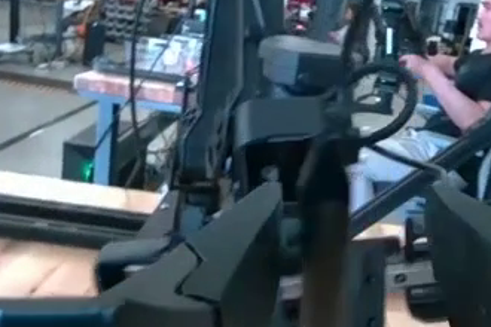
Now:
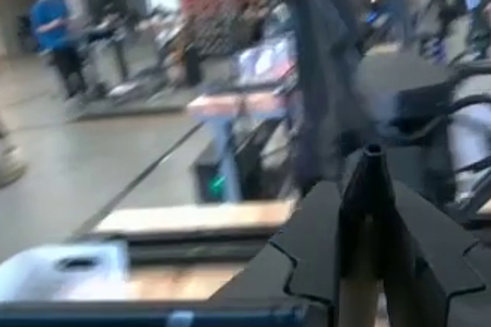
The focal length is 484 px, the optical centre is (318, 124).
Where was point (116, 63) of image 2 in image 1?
[8, 19]
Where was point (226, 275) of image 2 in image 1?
[67, 259]
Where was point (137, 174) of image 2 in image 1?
out of view
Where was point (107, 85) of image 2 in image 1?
out of view
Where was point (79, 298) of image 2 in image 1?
out of view
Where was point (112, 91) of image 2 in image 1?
out of view
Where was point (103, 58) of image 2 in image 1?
out of view
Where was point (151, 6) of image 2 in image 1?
out of view
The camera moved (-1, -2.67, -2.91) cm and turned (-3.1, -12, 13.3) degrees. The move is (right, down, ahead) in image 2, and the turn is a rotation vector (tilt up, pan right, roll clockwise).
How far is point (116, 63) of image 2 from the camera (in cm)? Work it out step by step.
Same point in image 1: (8, 19)
Lens distortion: small
With the camera's turn undone = (8, 19) rotated by (3.1, 12, -13.3) degrees = (117, 60)
Parallax in y = 60 - 63 = -3 px, too small to triangulate
Estimated depth ~ 513.3 cm
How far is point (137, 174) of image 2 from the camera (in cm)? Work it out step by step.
Same point in image 1: out of view, so can't triangulate
Estimated depth ~ 339.8 cm
